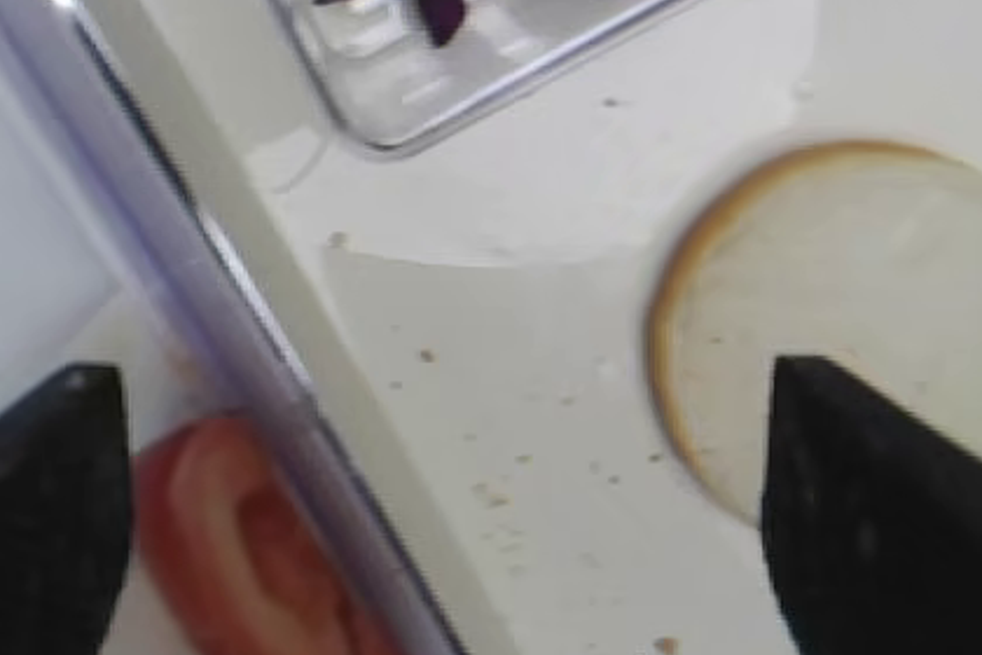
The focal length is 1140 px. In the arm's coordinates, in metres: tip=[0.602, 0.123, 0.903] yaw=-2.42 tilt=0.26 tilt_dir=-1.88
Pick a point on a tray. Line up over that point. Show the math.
Tray: at (400, 92)
Going straight down, the gripper lands at: (314, 182)
Offset right in the image ~ 0.018 m
Offset up in the image ~ 0.017 m
Image right, in the arm's axes = (cos(yaw), sin(yaw)) = (cos(-2.42), sin(-2.42)) = (-0.751, -0.661)
Image up, in the arm's axes = (-sin(yaw), cos(yaw)) = (0.661, -0.751)
Move = offset right * image right + offset up * image up = 0.018 * (-0.751, -0.661) + 0.017 * (0.661, -0.751) = (-0.002, -0.025) m
Target = tip + move = (0.602, 0.123) + (-0.002, -0.025) = (0.600, 0.098) m
Distance to move = sqrt((-0.002)**2 + (-0.025)**2) = 0.025 m
Lined up before the move (within 0.02 m)? 0.025 >= 0.02, so no
